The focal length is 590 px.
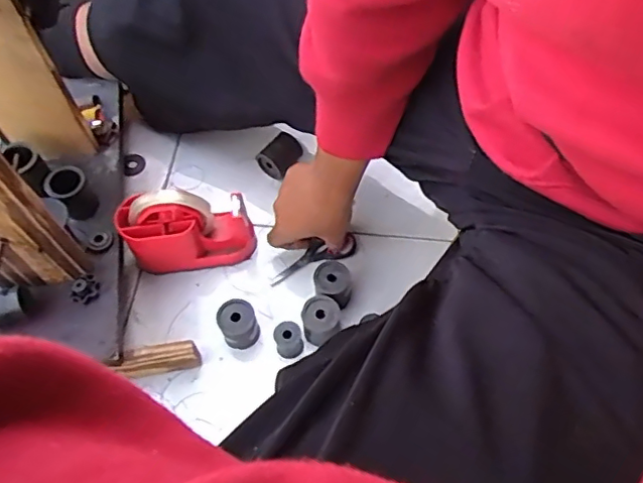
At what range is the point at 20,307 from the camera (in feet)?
1.986

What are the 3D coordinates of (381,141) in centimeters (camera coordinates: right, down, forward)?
(5.5, -9.1, 53.7)

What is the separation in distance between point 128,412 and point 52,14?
2.084ft

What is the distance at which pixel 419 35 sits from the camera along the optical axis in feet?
1.420

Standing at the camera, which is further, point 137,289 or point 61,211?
point 137,289

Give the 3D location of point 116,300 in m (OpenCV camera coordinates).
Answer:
(-0.224, 0.065, 0.655)

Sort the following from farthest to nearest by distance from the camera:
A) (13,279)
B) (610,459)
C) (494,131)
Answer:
(13,279) → (494,131) → (610,459)

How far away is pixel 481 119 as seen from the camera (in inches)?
14.87

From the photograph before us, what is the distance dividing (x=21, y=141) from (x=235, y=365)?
0.351 m

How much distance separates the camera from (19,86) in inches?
25.48

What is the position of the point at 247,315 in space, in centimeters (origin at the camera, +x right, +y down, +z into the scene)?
(-8.2, 8.2, 66.0)

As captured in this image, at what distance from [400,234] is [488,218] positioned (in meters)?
0.365

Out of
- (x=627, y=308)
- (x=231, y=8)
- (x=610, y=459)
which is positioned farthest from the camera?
(x=231, y=8)

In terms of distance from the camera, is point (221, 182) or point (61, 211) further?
point (221, 182)

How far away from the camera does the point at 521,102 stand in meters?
0.305

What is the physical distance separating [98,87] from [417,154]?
1.704ft

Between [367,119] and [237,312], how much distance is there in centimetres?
27.3

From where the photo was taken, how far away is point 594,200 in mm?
323

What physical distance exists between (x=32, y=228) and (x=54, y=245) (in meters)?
0.026

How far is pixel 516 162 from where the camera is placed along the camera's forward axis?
350 mm

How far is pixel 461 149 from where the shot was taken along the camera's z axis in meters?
0.437

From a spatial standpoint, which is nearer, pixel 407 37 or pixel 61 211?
pixel 407 37

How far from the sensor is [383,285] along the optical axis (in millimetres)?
730
